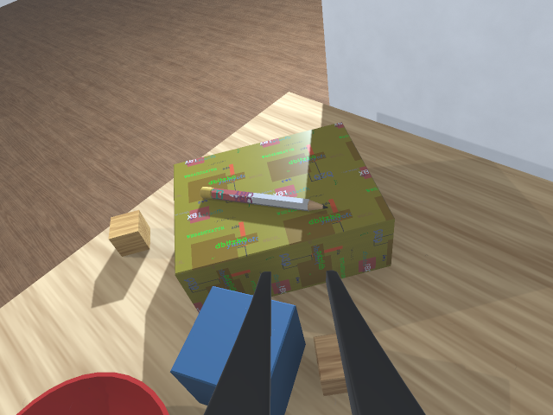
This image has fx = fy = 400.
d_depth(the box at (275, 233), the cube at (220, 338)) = 5 centimeters
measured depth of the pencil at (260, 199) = 30 centimeters
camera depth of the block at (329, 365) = 25 centimeters
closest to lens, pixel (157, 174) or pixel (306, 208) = pixel (306, 208)
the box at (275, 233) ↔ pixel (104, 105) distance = 208 centimeters
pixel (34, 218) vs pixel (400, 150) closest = pixel (400, 150)
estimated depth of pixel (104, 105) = 208 centimeters
